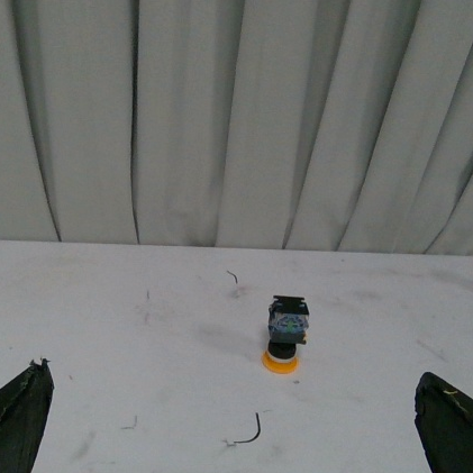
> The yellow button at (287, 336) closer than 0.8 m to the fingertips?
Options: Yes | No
Yes
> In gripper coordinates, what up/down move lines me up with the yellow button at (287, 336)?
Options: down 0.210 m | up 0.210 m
down 0.210 m
